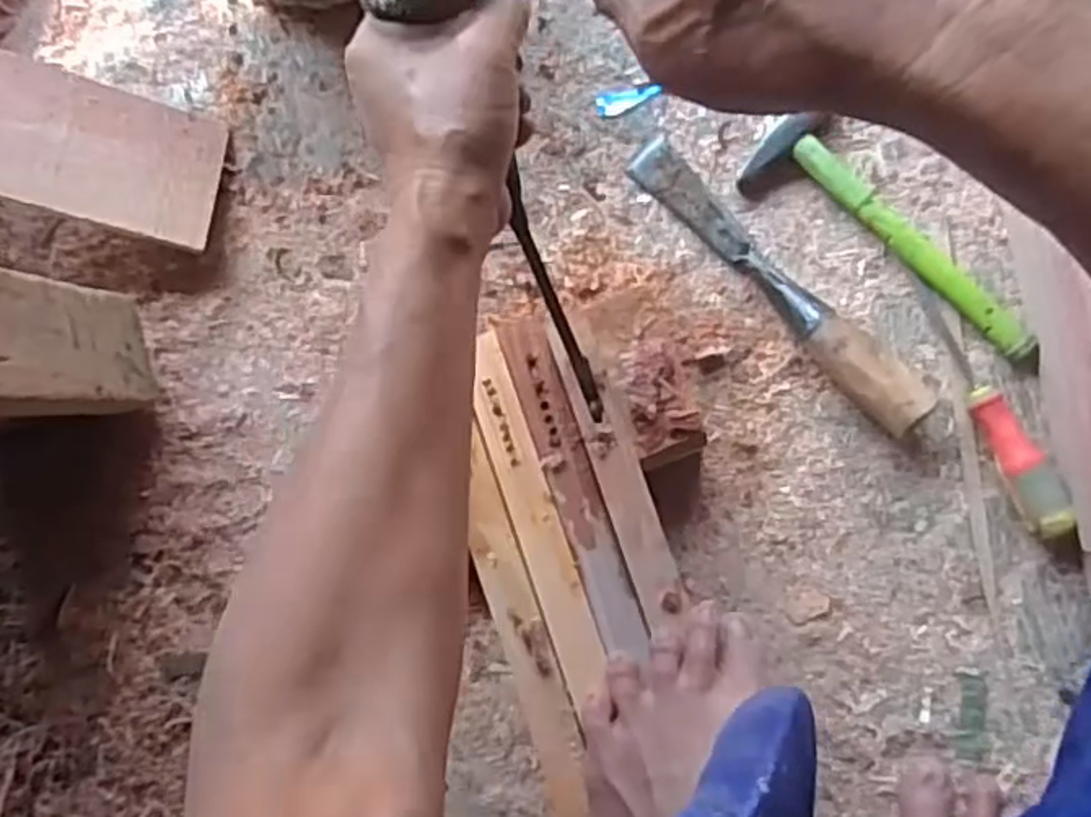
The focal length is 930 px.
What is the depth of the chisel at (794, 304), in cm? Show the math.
Edge pixels: (634, 154), (922, 424)
Real span ≈ 28.3 cm
Span in the image = √((922 − 634)² + (424 − 154)²) = 395 px
Distance = focal length × real span / span in the image = 930 × 28.3 / 395 = 66.6 cm
